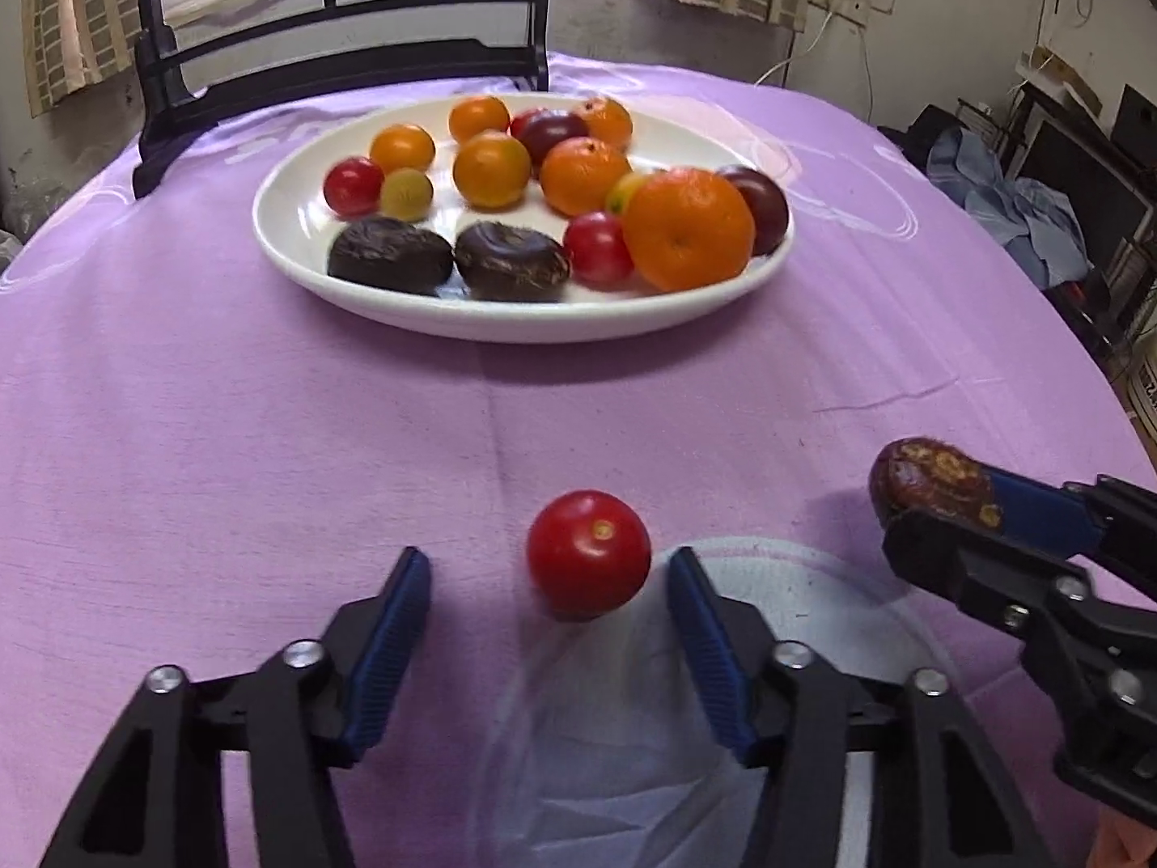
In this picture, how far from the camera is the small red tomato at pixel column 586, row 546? approx. 0.106 meters
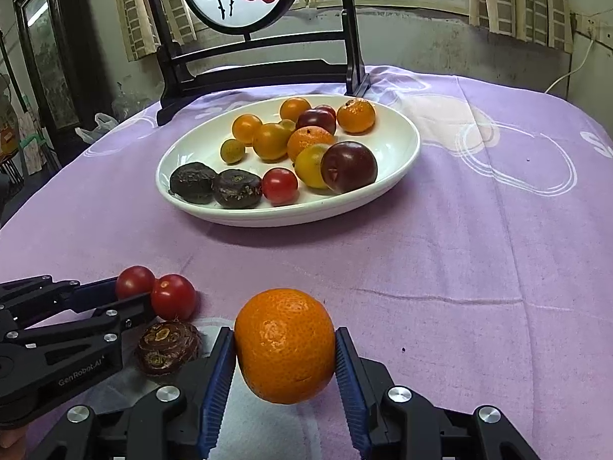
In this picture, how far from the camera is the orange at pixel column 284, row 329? approx. 0.106 meters
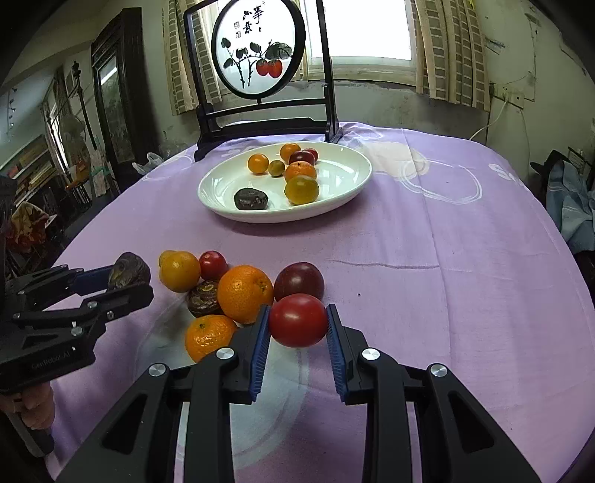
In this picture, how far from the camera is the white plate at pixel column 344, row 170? approx. 0.348 meters
